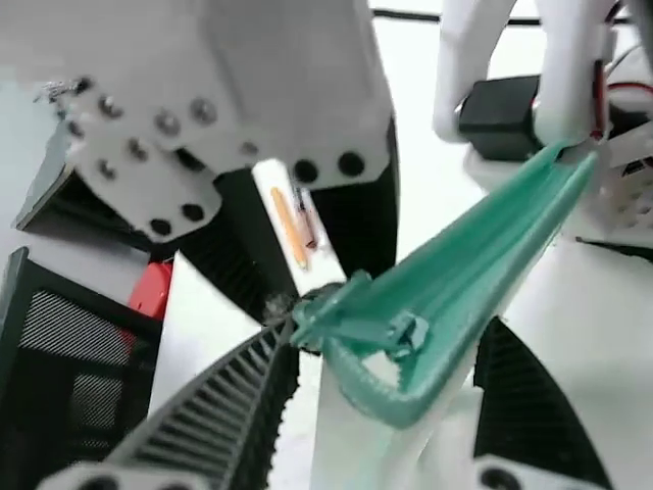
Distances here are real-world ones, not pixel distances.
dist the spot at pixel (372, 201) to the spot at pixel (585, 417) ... 20.4 cm.
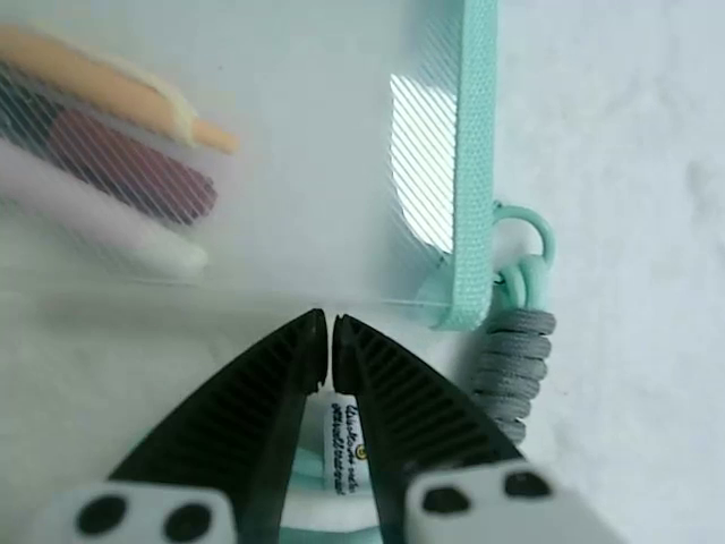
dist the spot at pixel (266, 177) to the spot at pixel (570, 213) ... 10.4 cm.
